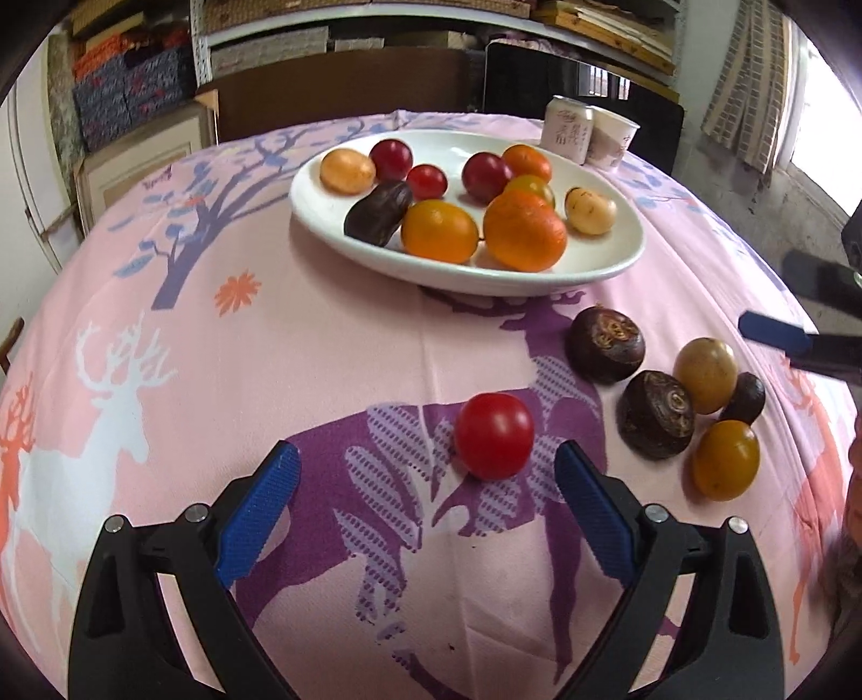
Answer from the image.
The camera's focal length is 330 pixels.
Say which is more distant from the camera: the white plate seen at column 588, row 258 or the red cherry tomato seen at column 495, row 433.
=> the white plate
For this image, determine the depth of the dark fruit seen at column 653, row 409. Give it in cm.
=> 11 centimetres
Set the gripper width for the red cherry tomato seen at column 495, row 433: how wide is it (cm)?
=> 3 centimetres
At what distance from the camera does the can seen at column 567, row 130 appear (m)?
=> 0.31 metres
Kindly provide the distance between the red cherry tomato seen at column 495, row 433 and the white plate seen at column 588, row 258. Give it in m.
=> 0.15 metres
